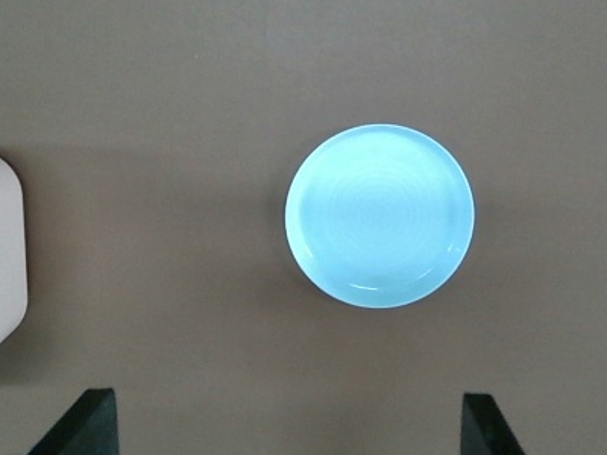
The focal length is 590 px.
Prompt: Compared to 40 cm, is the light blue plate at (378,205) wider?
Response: no

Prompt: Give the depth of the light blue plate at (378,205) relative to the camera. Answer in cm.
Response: About 58.7 cm from the camera.

